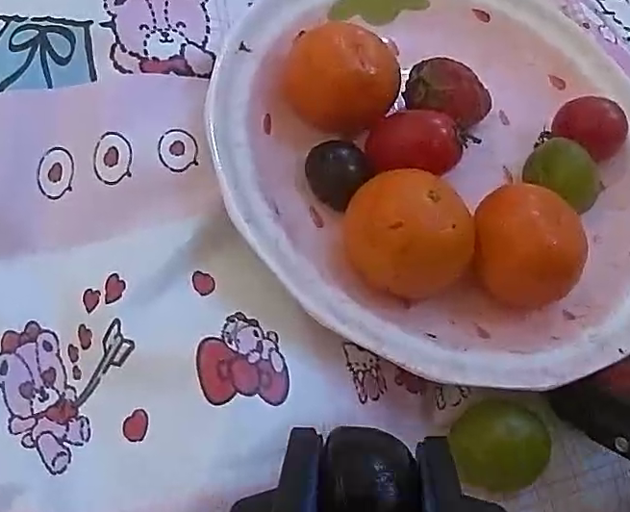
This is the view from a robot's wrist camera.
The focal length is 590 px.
Question: Can you tell how far point (86,99) is from the camera? [centimeters] Digits only.
Answer: 20.0

Question: Checking: how far is point (148,68) from my camera right now? [centimeters] Digits only.
Answer: 20.8

Question: At what distance from the camera does point (103,457) appear? [centimeters] Digits only.
Answer: 15.6

Question: What depth does the camera see point (506,314) at? [centimeters] Digits only.
Answer: 20.5

